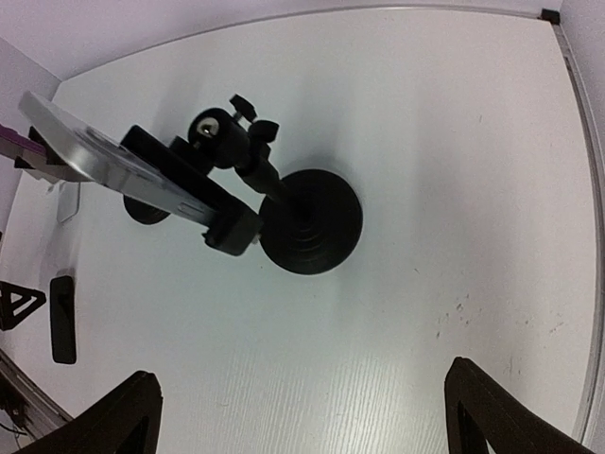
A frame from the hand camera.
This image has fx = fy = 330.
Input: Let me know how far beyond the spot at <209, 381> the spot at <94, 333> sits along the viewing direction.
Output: 7.4 centimeters farther.
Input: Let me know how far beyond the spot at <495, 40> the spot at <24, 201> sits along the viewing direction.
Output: 25.7 centimeters farther.
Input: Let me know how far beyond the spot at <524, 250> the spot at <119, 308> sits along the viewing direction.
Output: 13.4 centimeters farther.
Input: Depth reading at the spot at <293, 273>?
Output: Roughly 33.6 centimeters.
